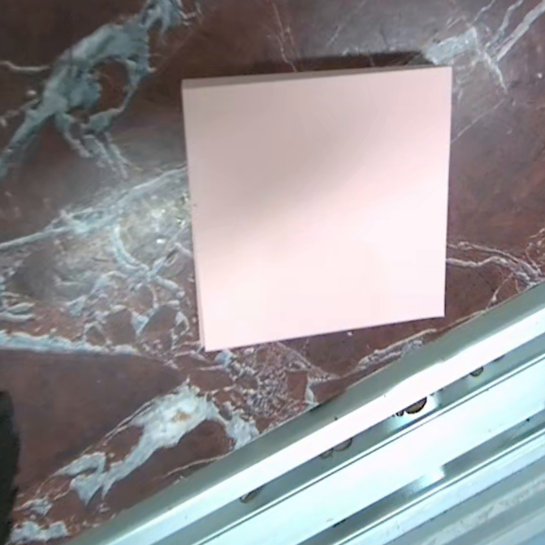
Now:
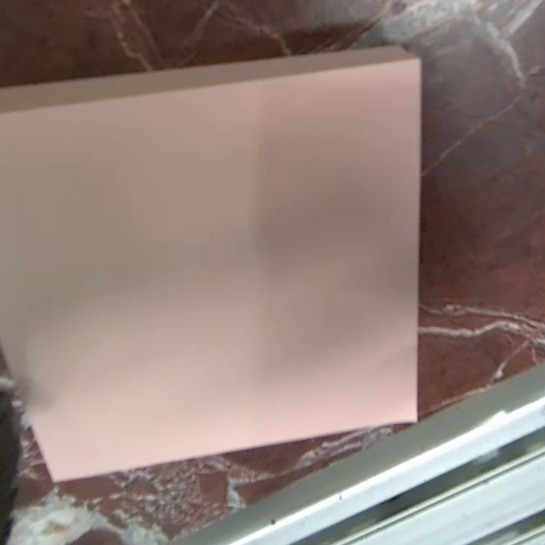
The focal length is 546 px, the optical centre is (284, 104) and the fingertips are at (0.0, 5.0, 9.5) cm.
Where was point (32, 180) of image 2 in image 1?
[234, 127]
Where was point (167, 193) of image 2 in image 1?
[307, 141]
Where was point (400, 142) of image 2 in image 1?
[440, 117]
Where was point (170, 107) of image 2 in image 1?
[316, 89]
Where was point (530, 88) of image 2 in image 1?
[509, 94]
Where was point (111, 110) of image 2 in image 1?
[285, 87]
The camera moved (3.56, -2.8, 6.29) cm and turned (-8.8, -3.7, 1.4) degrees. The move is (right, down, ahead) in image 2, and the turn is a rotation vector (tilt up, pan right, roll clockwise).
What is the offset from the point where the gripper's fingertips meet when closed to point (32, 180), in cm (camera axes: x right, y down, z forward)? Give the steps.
Same point in image 1: (234, 127)
Lens distortion: small
Without the rotation = (234, 127) rotated by (8.8, 3.7, -1.4) degrees = (269, 44)
Parallax in x = 269 - 32 = 237 px
Pixels from centre = 269 - 284 = -15 px
Depth = (focal length * move right - pixels from centre * move ahead) / parallax = (546 * 3.56 - (-15) * 6.29) / 237 = (1943.76 - (-94.35)) / 237 = 2038.11 / 237 = 8.6 cm
Right of the camera = (x - centre x) * depth / focal length = (32 - 284) * 8.6 / 546 = -4.0 cm
Down from the camera = (y - centre y) * depth / focal length = (180 - 104) * 8.6 / 546 = 1.2 cm
From the fingertips = (right, down, depth) - fingertips = (-4.0, 1.2, 8.6) - (0.0, 5.0, 9.5) = (-4.0, -3.8, -0.9) cm
Between the fingers? no
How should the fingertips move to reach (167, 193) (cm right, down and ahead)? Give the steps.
Same point in image 1: (307, 141)
Lens distortion: small
Without the rotation = (307, 141) rotated by (8.8, 3.7, -1.4) degrees = (342, 56)
Parallax in x = 342 - 167 = 175 px
Pixels from centre = 342 - 284 = 58 px
Depth = (focal length * move right - pixels from centre * move ahead) / parallax = (546 * 3.56 - 58 * 6.29) / 175 = (1943.76 - 364.82) / 175 = 1578.94 / 175 = 9.0 cm
Right of the camera = (x - centre x) * depth / focal length = (167 - 284) * 9.0 / 546 = -1.9 cm
Down from the camera = (y - centre y) * depth / focal length = (193 - 104) * 9.0 / 546 = 1.5 cm
From the fingertips = (right, down, depth) - fingertips = (-1.9, 1.5, 9.0) - (0.0, 5.0, 9.5) = (-1.9, -3.5, -0.5) cm
Between the fingers? no
